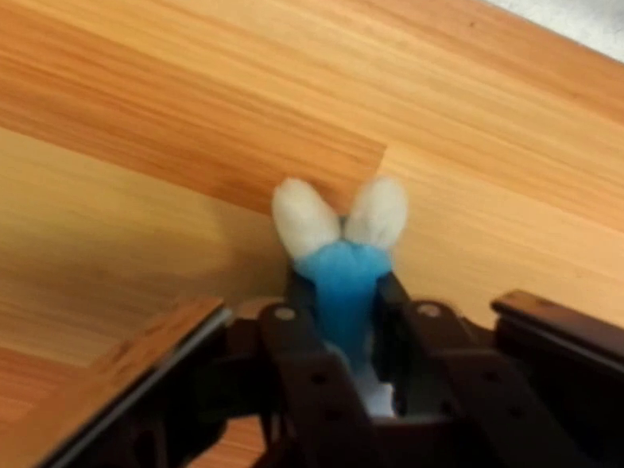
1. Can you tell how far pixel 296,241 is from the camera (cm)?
16.0 centimeters
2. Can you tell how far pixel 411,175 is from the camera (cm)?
19.4 centimeters
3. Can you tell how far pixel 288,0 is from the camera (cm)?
16.8 centimeters
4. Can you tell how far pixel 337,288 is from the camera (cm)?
15.1 centimeters
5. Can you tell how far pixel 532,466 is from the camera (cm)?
7.9 centimeters
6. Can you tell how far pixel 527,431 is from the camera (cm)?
8.8 centimeters
